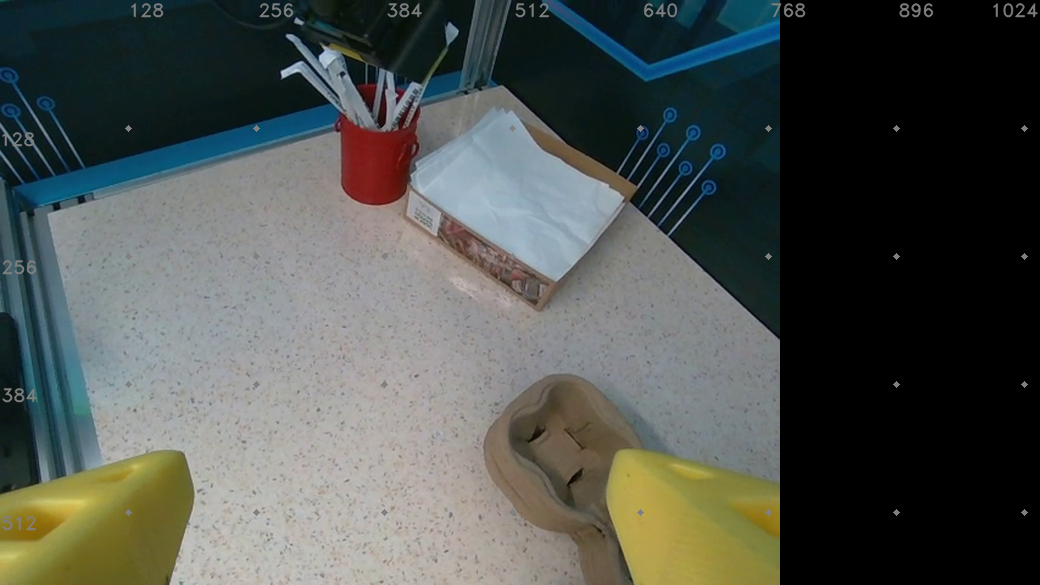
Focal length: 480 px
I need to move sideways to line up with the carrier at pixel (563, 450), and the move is 14 cm right.
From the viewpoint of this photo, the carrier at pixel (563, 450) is 41 cm away.
